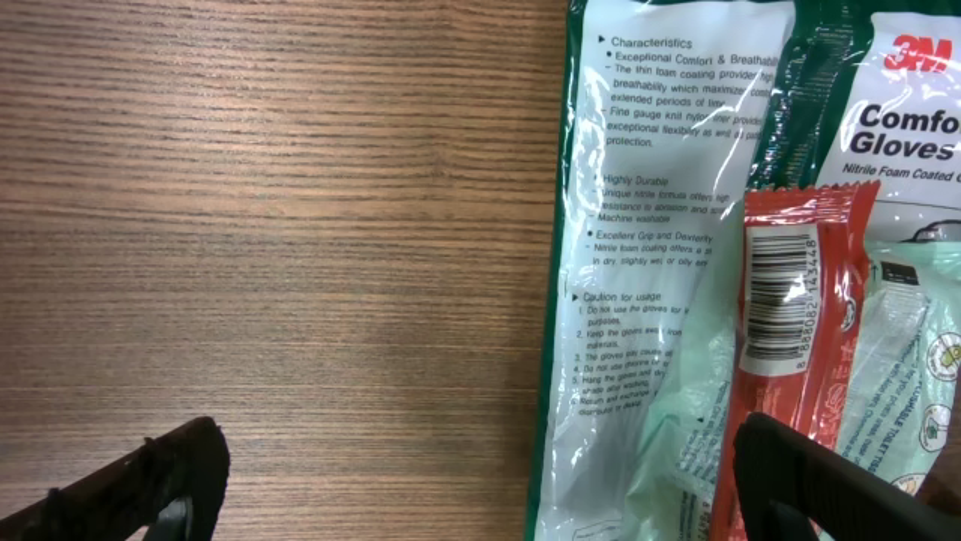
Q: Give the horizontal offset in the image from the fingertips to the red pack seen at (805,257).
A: 6.7cm to the right
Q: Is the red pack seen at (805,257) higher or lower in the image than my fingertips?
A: higher
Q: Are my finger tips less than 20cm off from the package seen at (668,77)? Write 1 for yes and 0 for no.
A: 1
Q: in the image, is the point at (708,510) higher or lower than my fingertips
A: lower
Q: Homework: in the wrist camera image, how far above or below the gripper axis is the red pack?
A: 3.1cm up
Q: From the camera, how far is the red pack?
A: 9.8cm
